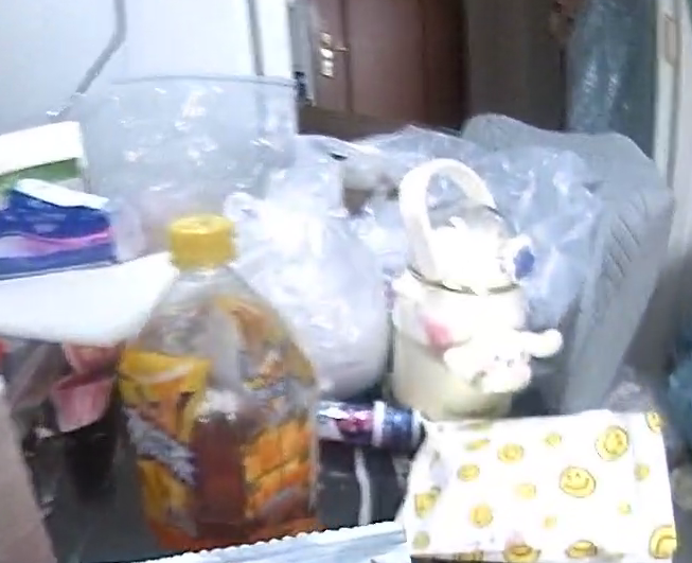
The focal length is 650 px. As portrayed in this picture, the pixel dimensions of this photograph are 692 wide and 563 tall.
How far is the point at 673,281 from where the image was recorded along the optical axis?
6.013 ft

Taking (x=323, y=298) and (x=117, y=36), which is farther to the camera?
(x=117, y=36)

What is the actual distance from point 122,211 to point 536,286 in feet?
1.196

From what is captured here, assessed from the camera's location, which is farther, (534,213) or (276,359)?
(534,213)

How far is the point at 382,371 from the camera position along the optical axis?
500 millimetres

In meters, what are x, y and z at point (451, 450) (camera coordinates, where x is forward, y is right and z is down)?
(0.406, 0.070, 0.104)

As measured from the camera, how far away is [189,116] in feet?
2.005

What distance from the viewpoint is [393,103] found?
3814mm

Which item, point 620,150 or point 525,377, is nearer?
point 525,377

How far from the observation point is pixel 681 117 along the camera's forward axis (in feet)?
5.456

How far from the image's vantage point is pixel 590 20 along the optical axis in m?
1.927

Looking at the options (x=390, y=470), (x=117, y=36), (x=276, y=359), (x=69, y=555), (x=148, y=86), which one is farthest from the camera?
(x=117, y=36)

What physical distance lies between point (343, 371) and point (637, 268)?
25.2 cm

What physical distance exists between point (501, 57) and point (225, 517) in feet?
11.146

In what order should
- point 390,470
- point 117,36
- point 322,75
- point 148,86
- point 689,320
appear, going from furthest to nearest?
point 322,75 → point 689,320 → point 117,36 → point 148,86 → point 390,470

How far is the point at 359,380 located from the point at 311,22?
139.50 inches

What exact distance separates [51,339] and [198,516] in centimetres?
15.6

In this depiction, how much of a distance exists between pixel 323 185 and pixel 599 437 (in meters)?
0.247

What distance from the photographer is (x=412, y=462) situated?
45.0 centimetres

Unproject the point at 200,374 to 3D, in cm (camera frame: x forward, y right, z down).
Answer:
(27.5, -6.3, 4.0)

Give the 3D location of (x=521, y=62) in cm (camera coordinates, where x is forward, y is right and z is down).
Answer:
(310.7, 90.6, -113.9)

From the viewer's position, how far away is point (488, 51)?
3.412 m

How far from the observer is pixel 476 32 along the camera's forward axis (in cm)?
349.4
